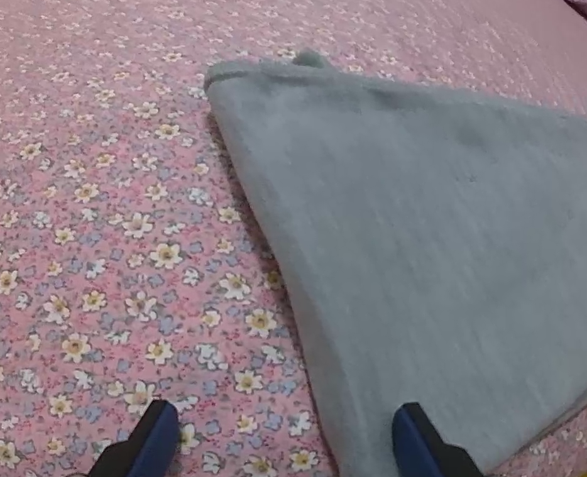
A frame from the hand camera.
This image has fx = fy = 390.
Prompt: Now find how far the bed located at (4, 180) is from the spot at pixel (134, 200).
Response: about 2.3 inches

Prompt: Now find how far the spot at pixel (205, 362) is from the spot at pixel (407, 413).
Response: about 2.3 inches

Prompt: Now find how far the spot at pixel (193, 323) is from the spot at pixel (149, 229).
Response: about 1.4 inches

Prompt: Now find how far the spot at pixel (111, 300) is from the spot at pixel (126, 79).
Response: about 4.2 inches

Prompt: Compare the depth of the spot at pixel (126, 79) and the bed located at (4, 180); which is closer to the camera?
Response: the bed located at (4, 180)

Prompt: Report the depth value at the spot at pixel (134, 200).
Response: about 4.8 inches

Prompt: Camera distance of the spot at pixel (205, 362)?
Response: about 4.0 inches

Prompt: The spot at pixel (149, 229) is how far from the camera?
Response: about 4.7 inches

